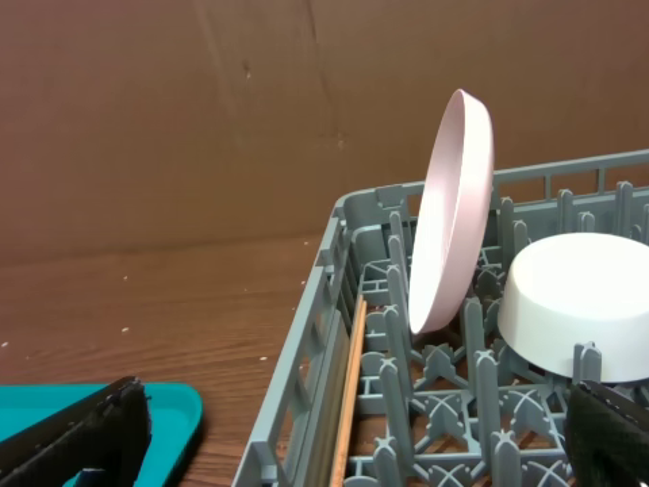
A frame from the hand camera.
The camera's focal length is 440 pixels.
Am I, at my fingertips, closer than 30 centimetres to the chopstick at (x=349, y=392)? Return JSON. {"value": true}
